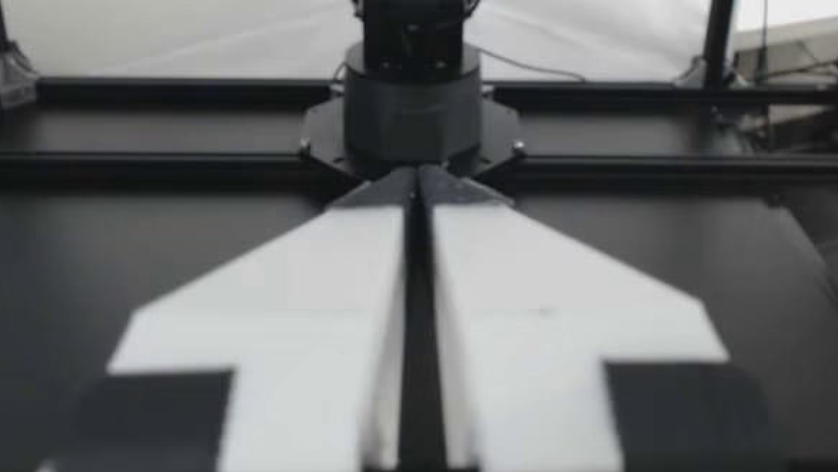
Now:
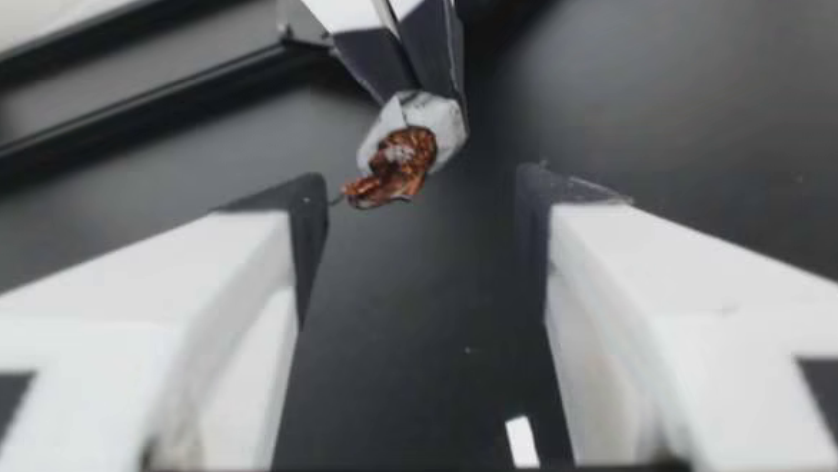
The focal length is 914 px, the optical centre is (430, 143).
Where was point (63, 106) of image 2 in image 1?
[95, 139]
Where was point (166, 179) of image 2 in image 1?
[173, 225]
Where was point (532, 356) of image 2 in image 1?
[429, 438]
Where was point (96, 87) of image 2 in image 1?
[128, 134]
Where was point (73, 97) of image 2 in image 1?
[106, 135]
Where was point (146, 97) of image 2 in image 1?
[175, 157]
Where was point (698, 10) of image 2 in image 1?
[618, 244]
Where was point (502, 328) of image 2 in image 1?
[412, 413]
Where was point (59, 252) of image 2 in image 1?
[69, 250]
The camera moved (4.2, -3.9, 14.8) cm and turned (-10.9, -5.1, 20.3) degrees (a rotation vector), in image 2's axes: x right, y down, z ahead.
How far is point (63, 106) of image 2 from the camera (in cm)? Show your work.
Same point in image 1: (95, 139)
Lens distortion: small
Without the rotation = (95, 139) rotated by (10.9, 5.1, -20.3) degrees = (170, 70)
Disparity in x = 170 - 63 = 107 px
Pixels from centre = 170 - 430 = -260 px
Depth = (focal length * move right - pixels from centre * move ahead) / disparity = (914 * 4.2 - (-260) * 14.8) / 107 = (3838.8 - (-3848)) / 107 = 7686.8 / 107 = 71.8 cm
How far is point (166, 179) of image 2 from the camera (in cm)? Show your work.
Same point in image 1: (173, 225)
Lens distortion: small
Without the rotation = (173, 225) rotated by (10.9, 5.1, -20.3) degrees = (272, 122)
Disparity in x = 272 - 166 = 106 px
Pixels from centre = 272 - 430 = -158 px
Depth = (focal length * move right - pixels from centre * move ahead) / disparity = (914 * 4.2 - (-158) * 14.8) / 106 = (3838.8 - (-2338.4)) / 106 = 6177.2 / 106 = 58.3 cm
